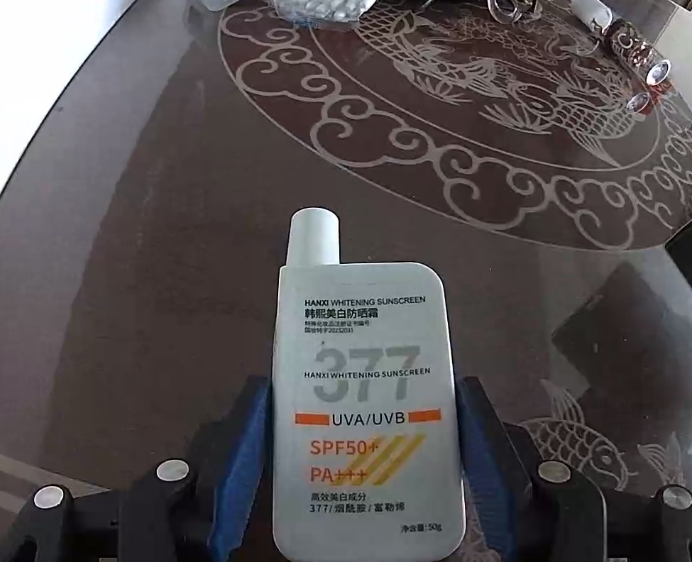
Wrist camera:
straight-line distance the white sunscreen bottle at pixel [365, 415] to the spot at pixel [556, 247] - 11.4 centimeters
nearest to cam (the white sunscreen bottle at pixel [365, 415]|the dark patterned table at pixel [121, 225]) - the white sunscreen bottle
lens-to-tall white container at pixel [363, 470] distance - 10.3 centimeters
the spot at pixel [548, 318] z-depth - 15.6 centimeters
